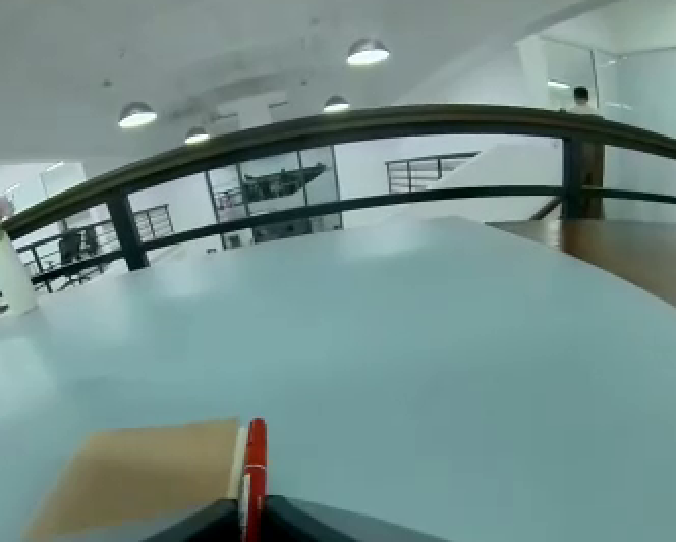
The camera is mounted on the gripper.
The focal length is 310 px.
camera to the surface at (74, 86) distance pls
3.149 meters
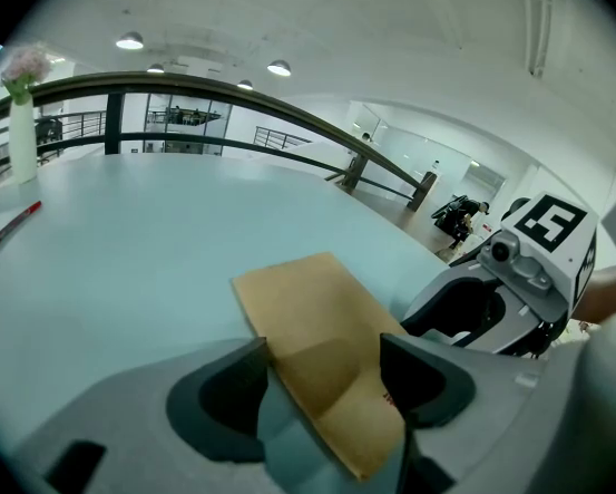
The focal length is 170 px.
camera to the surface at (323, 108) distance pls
3.874 meters
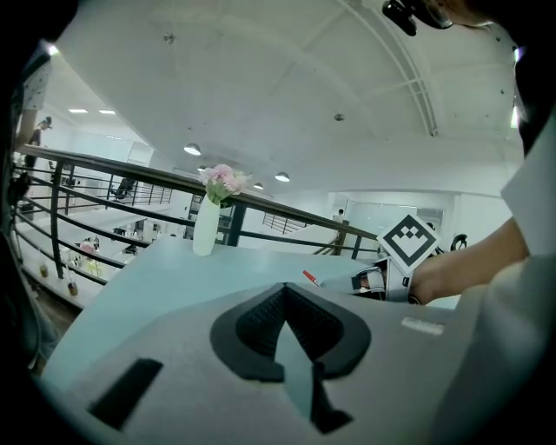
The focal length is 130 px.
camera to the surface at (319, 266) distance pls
0.735 meters
